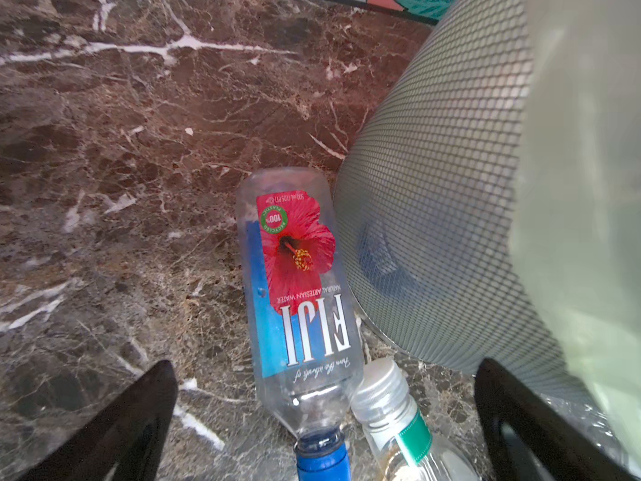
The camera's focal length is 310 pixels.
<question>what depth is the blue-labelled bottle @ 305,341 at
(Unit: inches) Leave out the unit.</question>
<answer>6.6</answer>
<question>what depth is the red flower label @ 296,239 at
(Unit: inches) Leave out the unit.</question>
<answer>7.3</answer>
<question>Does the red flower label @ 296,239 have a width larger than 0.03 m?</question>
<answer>Yes</answer>
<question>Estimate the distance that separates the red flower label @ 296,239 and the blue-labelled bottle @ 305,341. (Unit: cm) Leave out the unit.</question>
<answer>5.4</answer>
